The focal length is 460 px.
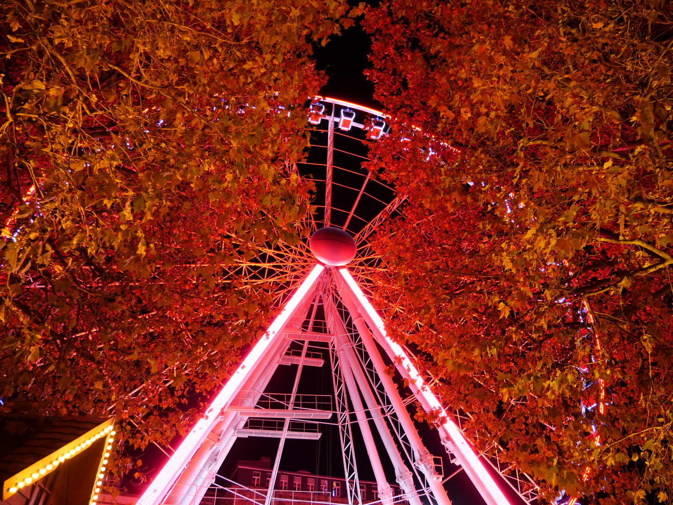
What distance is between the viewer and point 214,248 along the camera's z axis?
782 cm

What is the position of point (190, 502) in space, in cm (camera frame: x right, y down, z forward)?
(-277, 474, 865)

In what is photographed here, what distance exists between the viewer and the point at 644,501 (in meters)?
6.00

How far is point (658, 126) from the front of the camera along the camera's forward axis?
189 inches

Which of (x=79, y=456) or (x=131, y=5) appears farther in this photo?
(x=79, y=456)

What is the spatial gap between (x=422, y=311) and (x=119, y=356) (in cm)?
510

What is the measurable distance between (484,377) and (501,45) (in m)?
5.63

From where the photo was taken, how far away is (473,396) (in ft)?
20.0

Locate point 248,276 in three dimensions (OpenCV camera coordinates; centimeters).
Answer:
(-214, 58, 1111)

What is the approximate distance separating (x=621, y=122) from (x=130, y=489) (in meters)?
43.1

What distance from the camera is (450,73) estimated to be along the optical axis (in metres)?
6.77

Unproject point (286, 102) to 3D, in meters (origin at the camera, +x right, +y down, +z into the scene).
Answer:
(-0.62, -1.86, 5.65)

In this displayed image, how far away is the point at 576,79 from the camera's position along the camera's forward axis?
15.1 feet

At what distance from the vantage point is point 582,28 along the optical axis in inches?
195

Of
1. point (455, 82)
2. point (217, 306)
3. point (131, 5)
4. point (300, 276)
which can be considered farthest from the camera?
point (300, 276)

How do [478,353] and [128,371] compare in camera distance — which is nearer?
[478,353]

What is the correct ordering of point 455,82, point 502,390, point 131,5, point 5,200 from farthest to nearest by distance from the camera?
point 455,82 > point 5,200 > point 502,390 > point 131,5

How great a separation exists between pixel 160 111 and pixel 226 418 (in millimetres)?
6663

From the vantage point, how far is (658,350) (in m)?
6.08

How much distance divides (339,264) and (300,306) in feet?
6.24

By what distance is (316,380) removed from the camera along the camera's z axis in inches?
1425

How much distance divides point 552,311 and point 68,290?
5.80 metres

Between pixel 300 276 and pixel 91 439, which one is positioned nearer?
pixel 91 439
